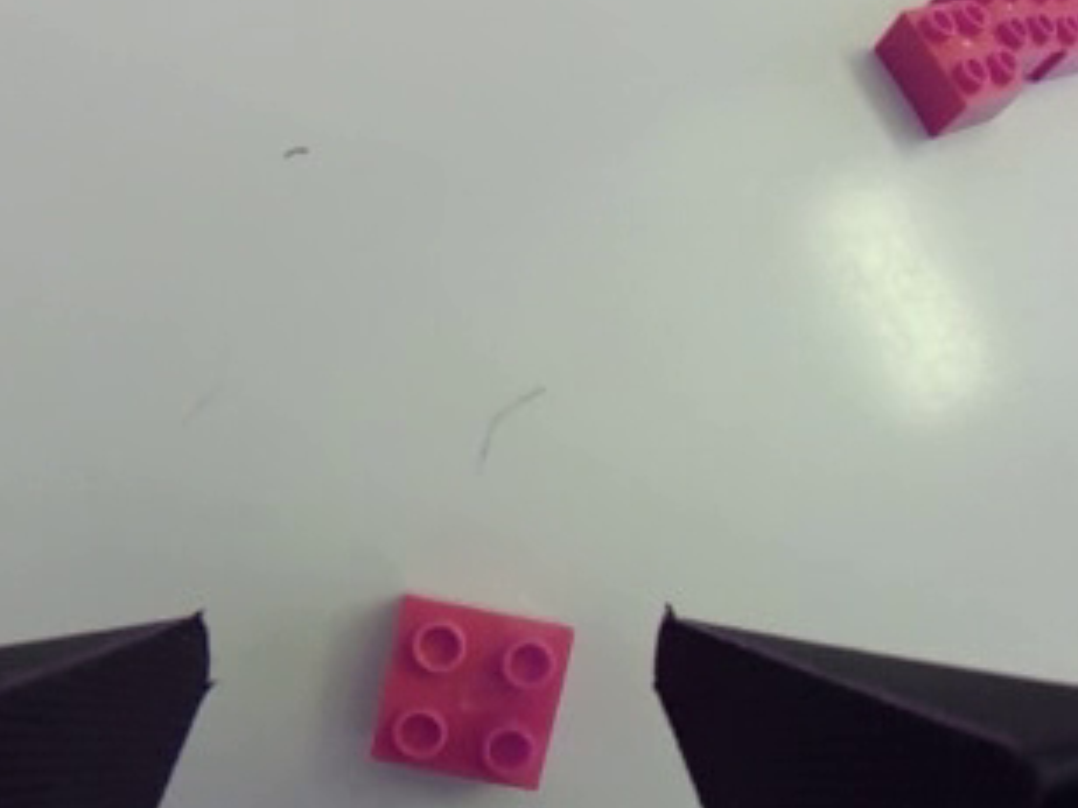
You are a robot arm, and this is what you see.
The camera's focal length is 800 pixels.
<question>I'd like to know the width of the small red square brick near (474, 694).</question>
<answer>about 1.2 inches</answer>
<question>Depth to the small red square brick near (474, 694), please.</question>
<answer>about 5.4 inches</answer>
